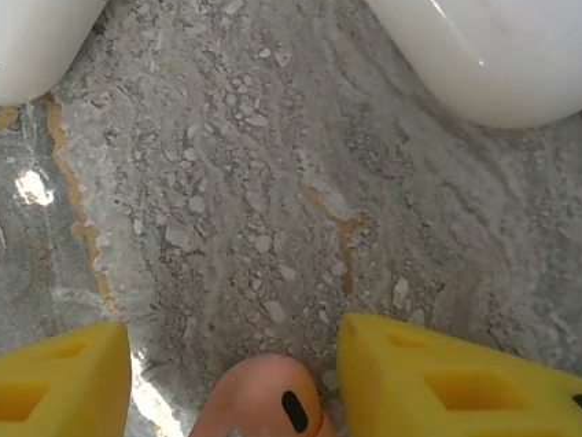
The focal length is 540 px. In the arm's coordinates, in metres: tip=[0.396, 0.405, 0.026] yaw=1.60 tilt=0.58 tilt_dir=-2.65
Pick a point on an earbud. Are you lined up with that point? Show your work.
Earbud: at (264, 399)
Going straight down, the gripper lands at: (244, 331)
Gap right in the image ≈ 0.006 m
Gap up in the image ≈ -0.007 m
Image right, in the arm's axes = (cos(yaw), sin(yaw)) = (cos(1.60), sin(1.60)) = (-0.029, 1.000)
Image up, in the arm's axes = (-sin(yaw), cos(yaw)) = (-1.000, -0.029)
Move = gap right * image right + gap up * image up = 0.006 * (-0.029, 1.000) + (-0.007) * (-1.000, -0.029) = (0.007, 0.006) m
Target = tip + move = (0.396, 0.405) + (0.007, 0.006) = (0.403, 0.411) m
Length of the move = sqrt(0.007^2 + 0.006^2) = 0.009 m
Lined up (within 0.02 m)? 0.009 < 0.02, so yes
